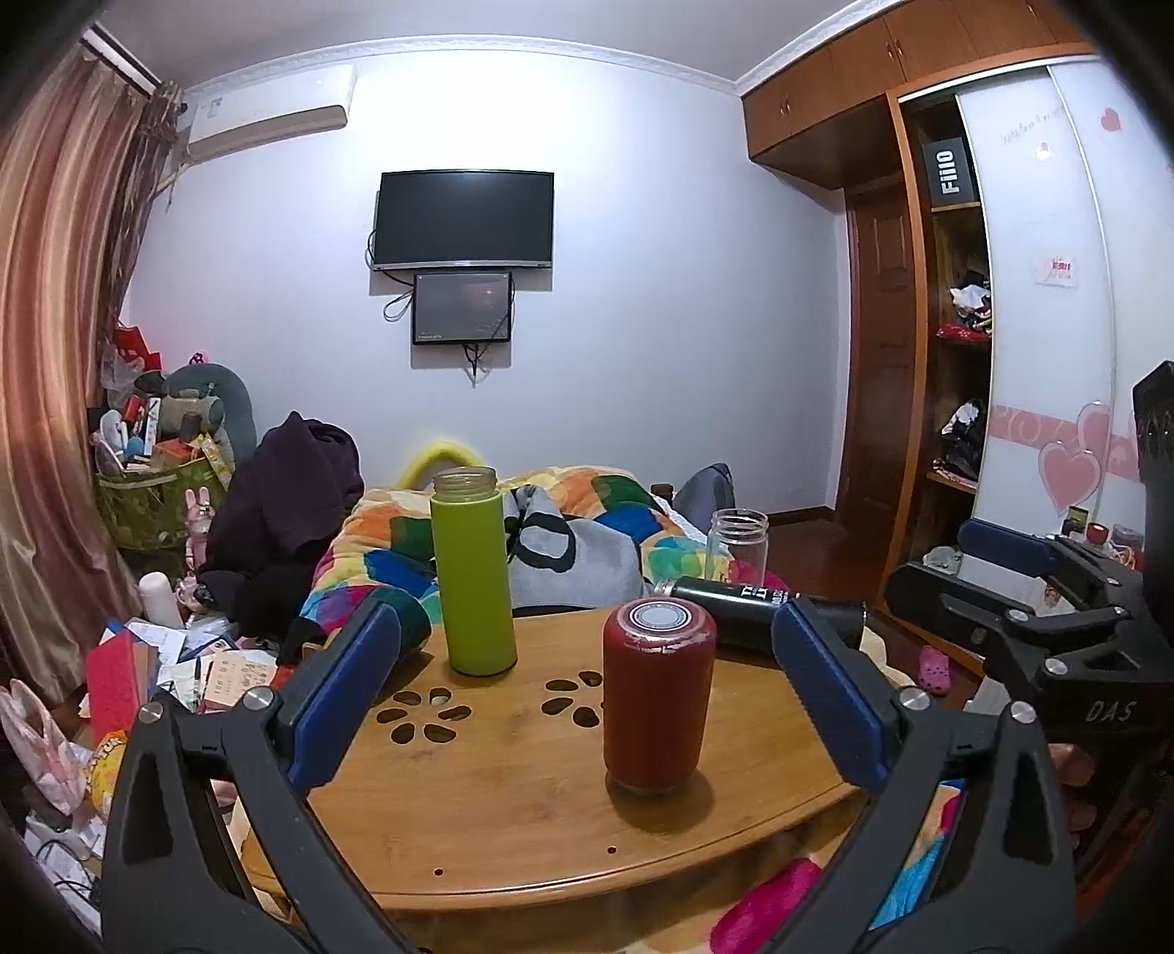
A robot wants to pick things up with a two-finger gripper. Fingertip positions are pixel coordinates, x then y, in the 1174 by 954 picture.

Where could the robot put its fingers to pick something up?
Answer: [[583, 660], [732, 668]]

